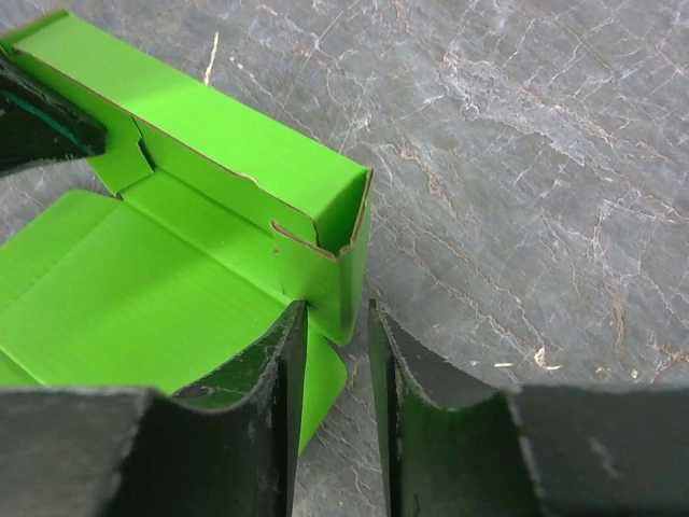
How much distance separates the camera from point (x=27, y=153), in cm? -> 15.4 centimeters
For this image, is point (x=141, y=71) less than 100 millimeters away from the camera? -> no
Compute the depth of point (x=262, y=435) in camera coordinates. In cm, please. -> 6.6 centimeters
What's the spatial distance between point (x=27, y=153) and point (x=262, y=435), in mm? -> 152 millimeters
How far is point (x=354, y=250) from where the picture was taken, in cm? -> 12.4 centimeters
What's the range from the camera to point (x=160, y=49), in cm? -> 23.6 centimeters
